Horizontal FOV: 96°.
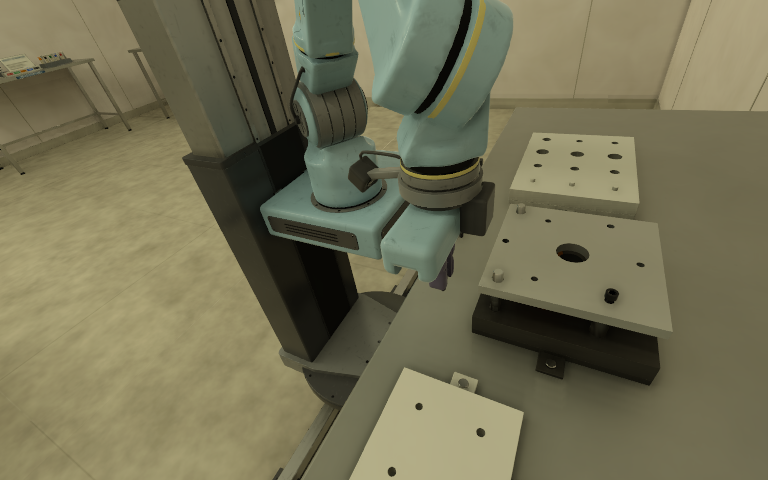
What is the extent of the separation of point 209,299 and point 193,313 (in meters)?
0.097

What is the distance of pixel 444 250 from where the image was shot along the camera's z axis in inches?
10.28

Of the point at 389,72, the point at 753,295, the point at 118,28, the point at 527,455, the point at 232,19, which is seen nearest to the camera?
the point at 389,72

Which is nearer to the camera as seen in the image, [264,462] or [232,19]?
[232,19]

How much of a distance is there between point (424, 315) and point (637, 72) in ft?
10.843

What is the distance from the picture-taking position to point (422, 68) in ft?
0.650

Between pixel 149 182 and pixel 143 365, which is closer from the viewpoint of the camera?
pixel 143 365

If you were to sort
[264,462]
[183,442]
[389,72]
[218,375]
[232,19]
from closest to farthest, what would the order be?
[389,72] → [232,19] → [264,462] → [183,442] → [218,375]

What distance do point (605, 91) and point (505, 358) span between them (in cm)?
332.7

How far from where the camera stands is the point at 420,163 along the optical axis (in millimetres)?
251

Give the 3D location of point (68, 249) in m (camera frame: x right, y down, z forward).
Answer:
(-2.116, 0.064, 2.319)

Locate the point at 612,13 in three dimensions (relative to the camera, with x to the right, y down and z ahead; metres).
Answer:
(1.692, -1.677, 2.560)

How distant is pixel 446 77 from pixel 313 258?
0.806m

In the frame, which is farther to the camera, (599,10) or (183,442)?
(599,10)

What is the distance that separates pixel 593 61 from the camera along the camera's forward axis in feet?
9.120

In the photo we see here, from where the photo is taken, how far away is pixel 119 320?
5.602ft

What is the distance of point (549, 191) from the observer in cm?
52.3

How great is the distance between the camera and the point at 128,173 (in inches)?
129.55

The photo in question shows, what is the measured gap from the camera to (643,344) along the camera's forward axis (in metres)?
0.310

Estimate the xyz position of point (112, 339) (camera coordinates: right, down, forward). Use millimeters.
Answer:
(-1266, 464, 1612)

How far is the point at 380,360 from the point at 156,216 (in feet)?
8.974

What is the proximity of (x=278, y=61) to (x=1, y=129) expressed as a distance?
17.360 feet

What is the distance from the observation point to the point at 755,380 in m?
0.300
